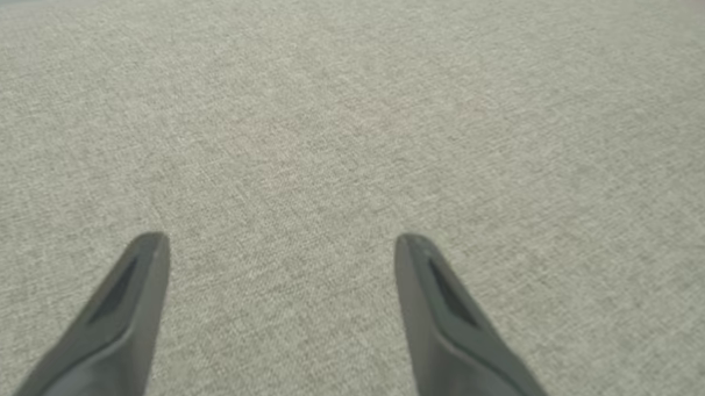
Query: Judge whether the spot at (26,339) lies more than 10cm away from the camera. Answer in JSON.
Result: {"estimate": true}
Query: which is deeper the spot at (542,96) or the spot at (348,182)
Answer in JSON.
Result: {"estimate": "spot at (542,96)"}
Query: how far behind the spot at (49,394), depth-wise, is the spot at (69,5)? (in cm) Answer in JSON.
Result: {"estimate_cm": 23.2}
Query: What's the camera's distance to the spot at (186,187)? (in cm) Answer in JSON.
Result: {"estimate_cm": 17.9}
